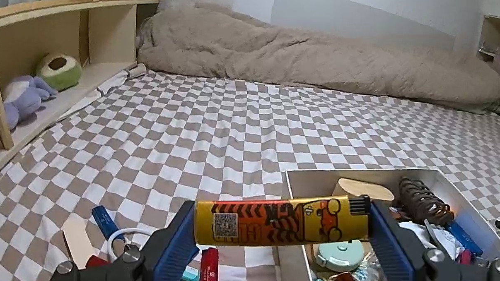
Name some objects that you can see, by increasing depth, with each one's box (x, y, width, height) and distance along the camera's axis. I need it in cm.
- blue lighter: [92, 205, 33, 36], 28.0 cm
- brown coiled hair tie: [399, 178, 55, 48], 29.2 cm

